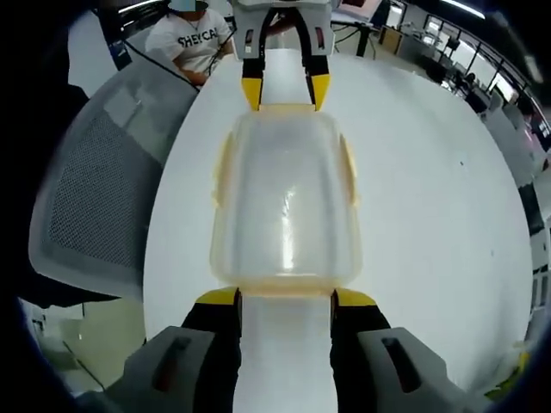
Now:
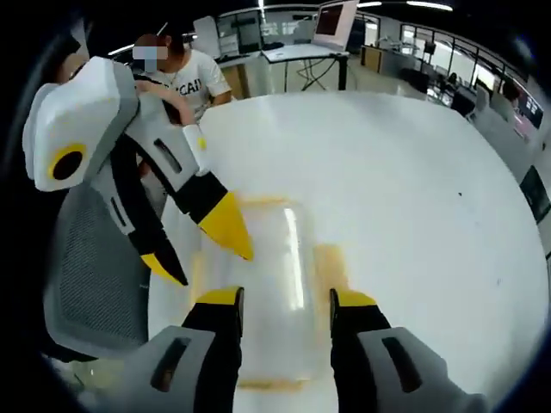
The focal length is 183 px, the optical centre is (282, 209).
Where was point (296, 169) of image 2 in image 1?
hidden
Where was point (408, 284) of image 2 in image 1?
[417, 220]
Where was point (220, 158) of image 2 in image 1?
[242, 91]
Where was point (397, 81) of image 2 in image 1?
[413, 66]
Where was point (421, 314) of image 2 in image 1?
[428, 253]
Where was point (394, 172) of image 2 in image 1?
[405, 127]
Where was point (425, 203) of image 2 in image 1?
[432, 159]
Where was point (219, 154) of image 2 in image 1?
[241, 88]
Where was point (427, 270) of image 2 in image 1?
[433, 214]
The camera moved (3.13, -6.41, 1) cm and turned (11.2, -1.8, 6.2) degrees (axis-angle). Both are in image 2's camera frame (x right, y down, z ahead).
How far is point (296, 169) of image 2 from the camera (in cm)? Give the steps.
Same point in image 1: hidden, so can't triangulate
Depth by eye ≈ 30.7 cm
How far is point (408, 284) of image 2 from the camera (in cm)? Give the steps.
Same point in image 1: (417, 220)
Lens distortion: too large to triangulate
Depth by eye ≈ 18.1 cm
